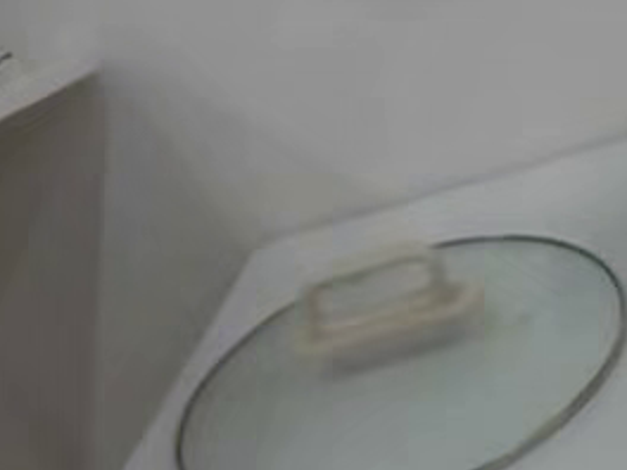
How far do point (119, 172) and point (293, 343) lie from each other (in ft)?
1.05

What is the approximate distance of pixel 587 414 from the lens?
1.165ft

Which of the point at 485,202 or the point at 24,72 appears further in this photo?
the point at 24,72

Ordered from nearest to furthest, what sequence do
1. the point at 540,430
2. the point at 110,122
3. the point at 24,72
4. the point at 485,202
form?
the point at 540,430, the point at 485,202, the point at 24,72, the point at 110,122

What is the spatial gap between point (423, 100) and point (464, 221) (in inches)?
4.95

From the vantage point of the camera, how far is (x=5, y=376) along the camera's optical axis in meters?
0.91

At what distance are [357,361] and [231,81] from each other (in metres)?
0.34

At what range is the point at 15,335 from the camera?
2.897ft

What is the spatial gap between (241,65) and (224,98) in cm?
3.5

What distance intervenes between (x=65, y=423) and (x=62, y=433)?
1.5 cm

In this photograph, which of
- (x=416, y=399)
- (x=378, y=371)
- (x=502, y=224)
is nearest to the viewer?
(x=416, y=399)

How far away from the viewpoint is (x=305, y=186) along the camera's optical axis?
746mm

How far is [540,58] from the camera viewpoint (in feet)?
2.13

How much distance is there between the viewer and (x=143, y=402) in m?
0.88

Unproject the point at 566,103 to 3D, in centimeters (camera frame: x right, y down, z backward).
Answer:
(21.7, -11.5, -65.8)

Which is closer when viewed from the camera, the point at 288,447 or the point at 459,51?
the point at 288,447

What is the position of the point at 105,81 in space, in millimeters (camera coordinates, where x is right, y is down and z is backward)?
(-174, -131, -752)

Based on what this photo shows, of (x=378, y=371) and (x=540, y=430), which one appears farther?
(x=378, y=371)

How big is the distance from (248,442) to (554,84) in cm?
39.9

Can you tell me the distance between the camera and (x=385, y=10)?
669 millimetres

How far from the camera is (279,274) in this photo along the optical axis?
67.8 cm

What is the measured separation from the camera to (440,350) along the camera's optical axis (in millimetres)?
457

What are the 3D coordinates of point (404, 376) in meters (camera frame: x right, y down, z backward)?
(0.053, 0.081, -0.446)
